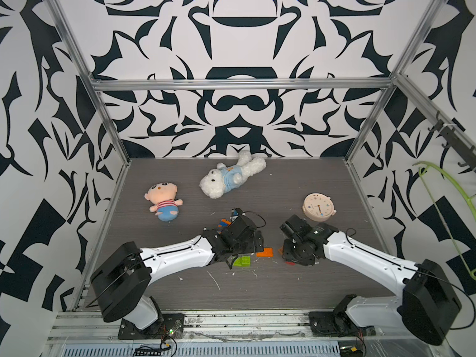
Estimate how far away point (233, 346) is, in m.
0.72
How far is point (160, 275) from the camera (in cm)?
48.2
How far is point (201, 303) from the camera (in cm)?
80.0
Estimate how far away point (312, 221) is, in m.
1.01
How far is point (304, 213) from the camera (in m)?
1.02
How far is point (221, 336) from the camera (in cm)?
74.3
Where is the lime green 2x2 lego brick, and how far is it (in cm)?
(245, 259), 86.8 cm
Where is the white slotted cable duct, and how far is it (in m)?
(119, 351), 0.712 m
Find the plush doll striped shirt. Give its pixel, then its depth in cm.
(164, 194), 99.0 cm
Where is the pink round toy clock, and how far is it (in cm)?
(316, 205), 102.4 cm
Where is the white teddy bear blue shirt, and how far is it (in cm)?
(218, 181), 102.4 cm
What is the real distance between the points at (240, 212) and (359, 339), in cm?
52.4
